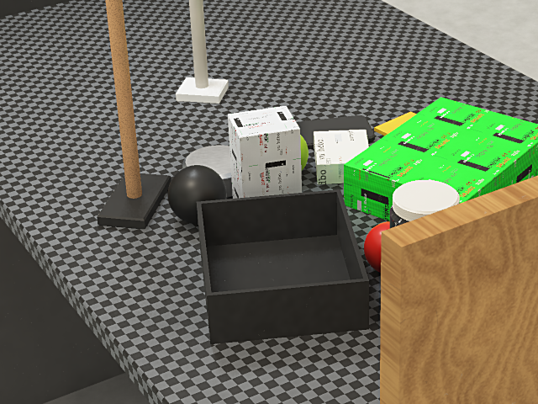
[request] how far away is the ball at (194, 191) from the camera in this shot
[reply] ~5 feet
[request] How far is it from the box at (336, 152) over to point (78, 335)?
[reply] ~3 feet
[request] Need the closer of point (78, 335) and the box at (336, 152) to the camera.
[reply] the box at (336, 152)
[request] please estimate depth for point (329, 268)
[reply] ~5 feet
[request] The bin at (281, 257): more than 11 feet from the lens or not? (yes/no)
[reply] no
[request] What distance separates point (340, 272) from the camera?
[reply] ~5 feet
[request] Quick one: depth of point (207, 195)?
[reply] ~5 feet
